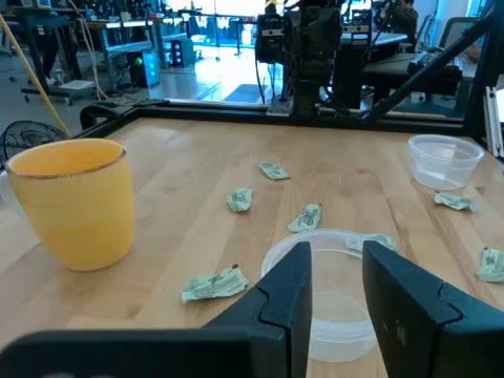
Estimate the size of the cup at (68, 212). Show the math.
Physical size ≈ 11.9 cm
Edges: (57, 142), (78, 270)
Size in the image = √((78 − 57)² + (270 − 142)²) = 130 px
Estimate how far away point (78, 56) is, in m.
4.261
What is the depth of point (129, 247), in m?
0.342
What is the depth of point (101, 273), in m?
0.308
